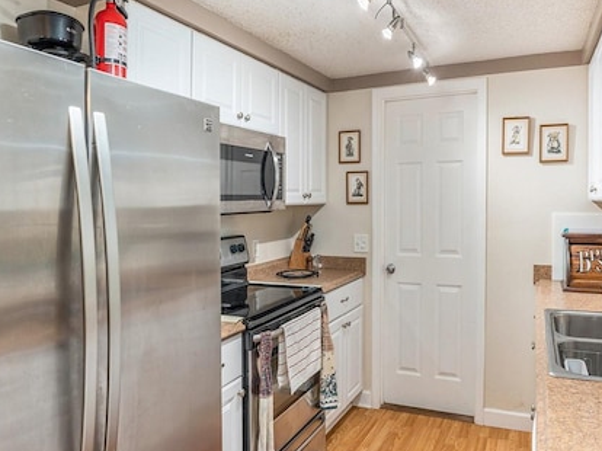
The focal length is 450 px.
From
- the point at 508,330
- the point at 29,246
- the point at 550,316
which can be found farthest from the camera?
the point at 508,330

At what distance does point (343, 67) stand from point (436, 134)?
2.54 feet

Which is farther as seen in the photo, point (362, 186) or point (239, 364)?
point (362, 186)

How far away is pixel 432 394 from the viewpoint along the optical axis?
9.91 ft

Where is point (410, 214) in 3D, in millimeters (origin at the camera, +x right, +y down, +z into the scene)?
(769, -77, 3036)

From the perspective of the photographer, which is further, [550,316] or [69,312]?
[550,316]

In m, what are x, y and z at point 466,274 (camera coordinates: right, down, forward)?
(1.10, 0.32, 2.86)

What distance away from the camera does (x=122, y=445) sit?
1368mm

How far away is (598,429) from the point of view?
0.98m

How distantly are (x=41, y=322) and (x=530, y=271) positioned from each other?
8.33 feet

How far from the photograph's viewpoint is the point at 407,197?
9.97ft

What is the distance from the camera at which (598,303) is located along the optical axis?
2.04 metres

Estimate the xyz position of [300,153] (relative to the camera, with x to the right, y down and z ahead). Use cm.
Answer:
(1, -48, 296)

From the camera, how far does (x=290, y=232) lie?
335 centimetres

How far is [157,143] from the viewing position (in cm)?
142

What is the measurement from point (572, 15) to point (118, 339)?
2.30m

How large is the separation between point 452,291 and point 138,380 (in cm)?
212

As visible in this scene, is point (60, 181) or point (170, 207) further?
point (170, 207)

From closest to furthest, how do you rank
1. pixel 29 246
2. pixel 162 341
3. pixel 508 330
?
pixel 29 246, pixel 162 341, pixel 508 330

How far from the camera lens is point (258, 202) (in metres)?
2.39

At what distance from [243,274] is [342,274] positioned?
814 millimetres

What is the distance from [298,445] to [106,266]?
1.53 metres

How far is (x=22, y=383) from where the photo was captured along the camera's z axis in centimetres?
111
